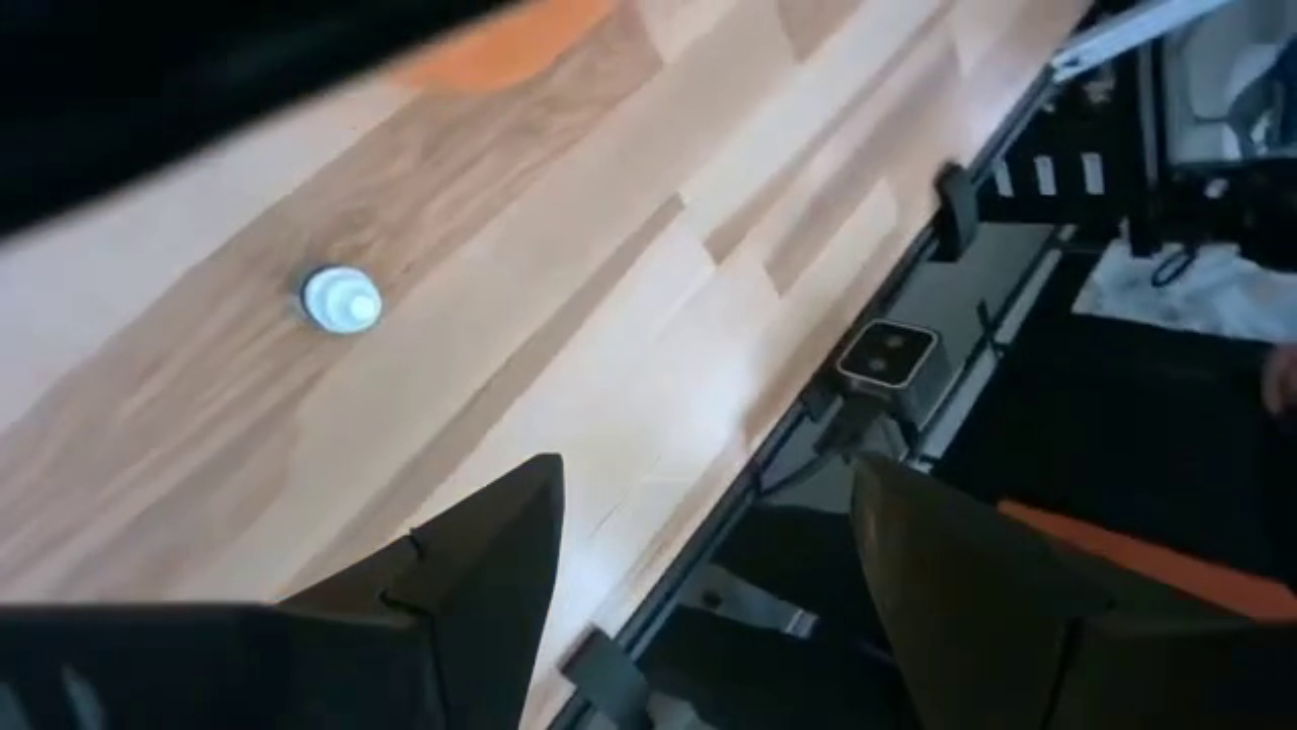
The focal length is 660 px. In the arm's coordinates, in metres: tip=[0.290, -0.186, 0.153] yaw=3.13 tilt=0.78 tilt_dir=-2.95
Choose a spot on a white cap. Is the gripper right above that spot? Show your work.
White cap: at (339, 293)
Going straight down, the gripper lands at: (363, 362)
Gap right in the image ≈ -0.018 m
Gap up in the image ≈ 0.027 m
Image right, in the arm's axes = (cos(yaw), sin(yaw)) = (cos(3.13), sin(3.13)) = (-1.000, 0.012)
Image up, in the arm's axes = (-sin(yaw), cos(yaw)) = (-0.012, -1.000)
Move = gap right × image right + gap up × image up = -0.018 × (-1.000, 0.012) + 0.027 × (-0.012, -1.000) = (0.018, -0.027) m
Goal = tip + move = (0.290, -0.186) + (0.018, -0.027) = (0.308, -0.213) m
Length of the move = √(0.018² + (-0.027)²) = 0.032 m
Lined up (within 0.02 m)? 0.032 ≥ 0.02, so no
